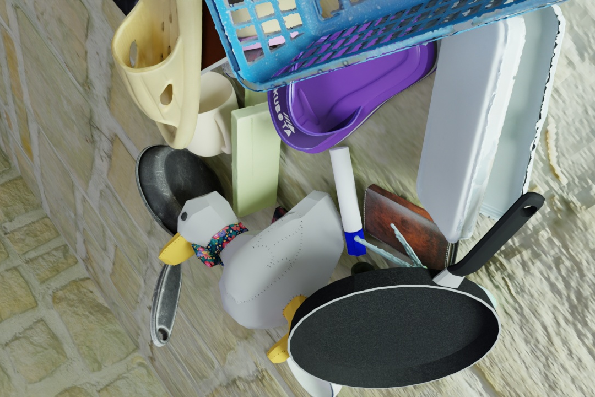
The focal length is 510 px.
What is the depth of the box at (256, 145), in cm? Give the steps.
Edges: (250, 89), (250, 214)
True size ≈ 17.5 cm
Size in pixels = 214 − 89 = 125 px
Distance = focal length × true size ÷ size in pixels = 510 × 17.5 ÷ 125 = 71.4 cm
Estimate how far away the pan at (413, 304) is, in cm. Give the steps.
Edges: (293, 319), (542, 204)
True size ≈ 27.4 cm
Size in pixels = √((542 − 293)² + (319 − 204)²) = 274 px
Distance = focal length × true size ÷ size in pixels = 510 × 27.4 ÷ 274 = 51.0 cm
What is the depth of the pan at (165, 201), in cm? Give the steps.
Edges: (147, 146), (166, 342)
True size ≈ 30.5 cm
Size in pixels = √((166 − 147)² + (342 − 146)²) = 197 px
Distance = focal length × true size ÷ size in pixels = 510 × 30.5 ÷ 197 = 79.0 cm
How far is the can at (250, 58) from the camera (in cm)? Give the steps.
Edges: (227, 75), (260, 48)
True size ≈ 5.5 cm
Size in pixels = √((260 − 227)² + (75 − 48)²) = 43 px
Distance = focal length × true size ÷ size in pixels = 510 × 5.5 ÷ 43 = 65.2 cm
